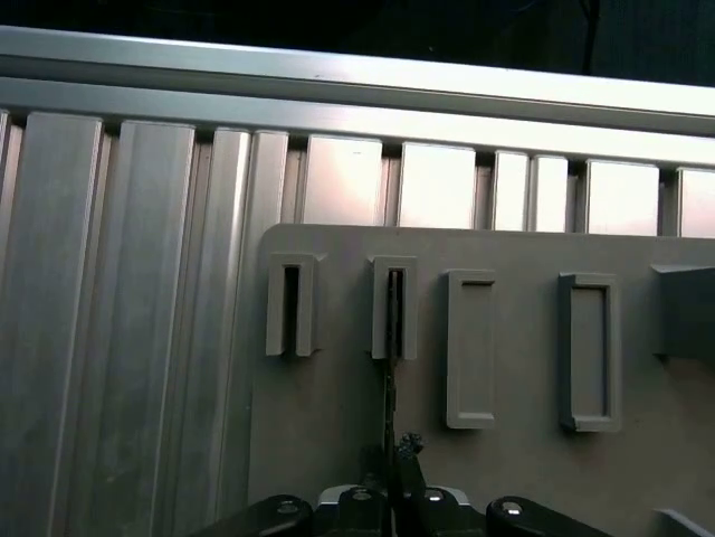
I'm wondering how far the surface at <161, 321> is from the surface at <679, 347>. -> 20.1 centimeters
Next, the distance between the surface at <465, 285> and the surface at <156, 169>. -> 13.3 centimeters
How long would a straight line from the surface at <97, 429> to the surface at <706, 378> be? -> 24.4 centimeters
